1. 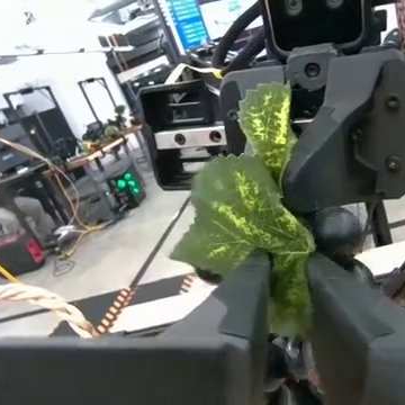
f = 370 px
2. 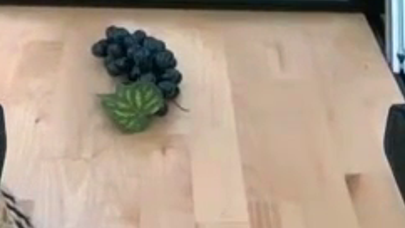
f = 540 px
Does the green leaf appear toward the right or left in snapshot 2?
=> left
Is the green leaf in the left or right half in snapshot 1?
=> right
